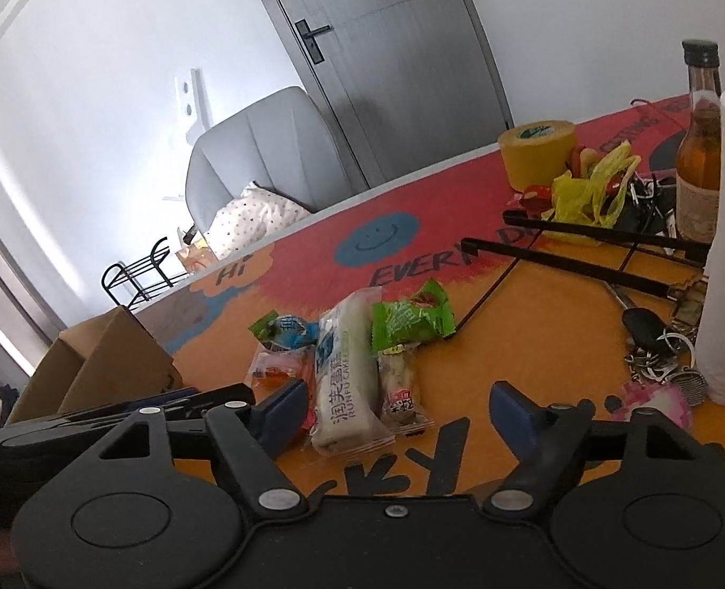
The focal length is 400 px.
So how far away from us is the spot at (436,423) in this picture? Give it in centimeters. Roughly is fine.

22 cm

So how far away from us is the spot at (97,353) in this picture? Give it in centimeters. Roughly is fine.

27 cm

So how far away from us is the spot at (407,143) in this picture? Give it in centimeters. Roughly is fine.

185 cm

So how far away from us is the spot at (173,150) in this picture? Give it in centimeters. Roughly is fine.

181 cm

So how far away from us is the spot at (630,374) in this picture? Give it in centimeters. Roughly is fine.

18 cm

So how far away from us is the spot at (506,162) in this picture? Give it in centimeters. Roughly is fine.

36 cm

